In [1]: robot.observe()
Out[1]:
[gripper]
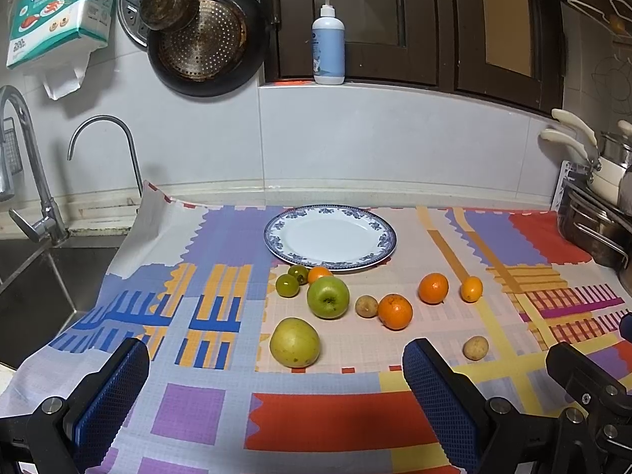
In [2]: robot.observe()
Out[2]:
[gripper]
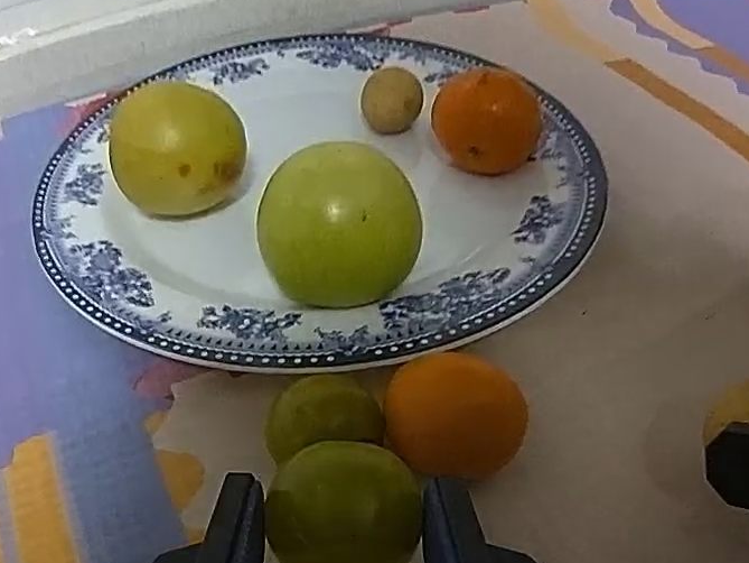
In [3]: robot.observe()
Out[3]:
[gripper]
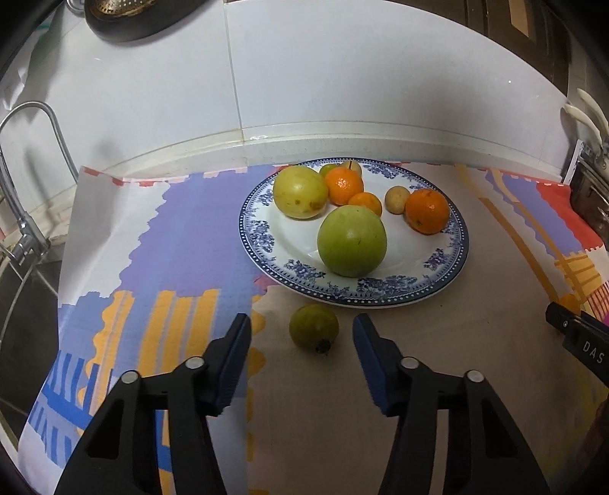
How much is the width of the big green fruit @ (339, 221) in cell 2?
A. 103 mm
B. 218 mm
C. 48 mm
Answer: C
